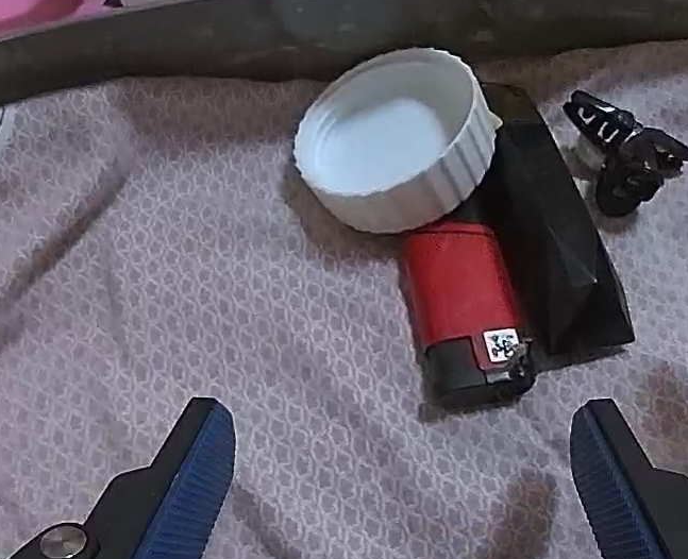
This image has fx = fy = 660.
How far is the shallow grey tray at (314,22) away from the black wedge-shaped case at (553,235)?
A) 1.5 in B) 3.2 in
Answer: B) 3.2 in
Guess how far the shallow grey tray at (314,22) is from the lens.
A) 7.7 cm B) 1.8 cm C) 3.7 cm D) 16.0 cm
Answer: D) 16.0 cm
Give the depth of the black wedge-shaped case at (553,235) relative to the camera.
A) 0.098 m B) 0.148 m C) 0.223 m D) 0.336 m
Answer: B) 0.148 m
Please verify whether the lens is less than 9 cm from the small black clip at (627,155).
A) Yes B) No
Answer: B) No
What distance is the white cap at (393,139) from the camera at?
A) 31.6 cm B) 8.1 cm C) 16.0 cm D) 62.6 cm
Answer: C) 16.0 cm
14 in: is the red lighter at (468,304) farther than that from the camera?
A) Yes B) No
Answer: B) No
